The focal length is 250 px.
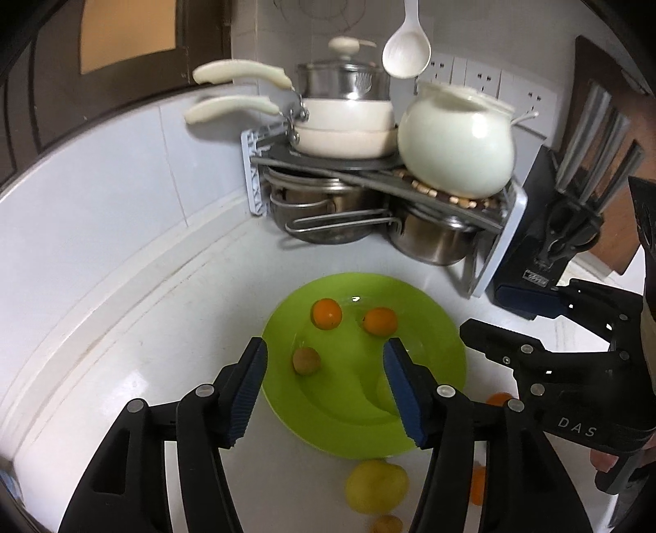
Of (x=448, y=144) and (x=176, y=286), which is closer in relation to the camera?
(x=448, y=144)

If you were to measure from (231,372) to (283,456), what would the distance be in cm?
15.6

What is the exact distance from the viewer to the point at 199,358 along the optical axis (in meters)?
0.25

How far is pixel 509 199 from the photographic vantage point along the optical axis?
8.88 inches

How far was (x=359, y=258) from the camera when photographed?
38.1 centimetres

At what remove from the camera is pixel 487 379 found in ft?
0.77

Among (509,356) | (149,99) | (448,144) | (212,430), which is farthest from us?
(149,99)

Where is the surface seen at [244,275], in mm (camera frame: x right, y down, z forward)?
(-115, -3, 350)

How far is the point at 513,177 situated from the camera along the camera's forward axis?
9.29 inches

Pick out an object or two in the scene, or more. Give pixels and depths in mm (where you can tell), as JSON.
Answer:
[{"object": "white ceramic pot", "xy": [455, 143], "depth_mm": 209}, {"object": "white ladle", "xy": [405, 49]}, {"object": "corner rack", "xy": [369, 176], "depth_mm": 301}, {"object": "yellow fruit", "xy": [375, 485], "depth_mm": 134}, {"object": "black knife block", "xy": [530, 256], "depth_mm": 251}, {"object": "green plate", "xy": [434, 328], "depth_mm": 273}]

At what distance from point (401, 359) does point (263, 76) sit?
0.35 metres

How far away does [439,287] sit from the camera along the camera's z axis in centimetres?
34.1

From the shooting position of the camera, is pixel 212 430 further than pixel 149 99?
No

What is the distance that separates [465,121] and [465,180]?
0.07 meters

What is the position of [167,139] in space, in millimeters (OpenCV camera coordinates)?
(-216, -189, 257)

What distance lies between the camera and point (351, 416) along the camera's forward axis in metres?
0.21

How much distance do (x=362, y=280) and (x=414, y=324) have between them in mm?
87

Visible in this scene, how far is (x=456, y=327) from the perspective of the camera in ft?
0.87
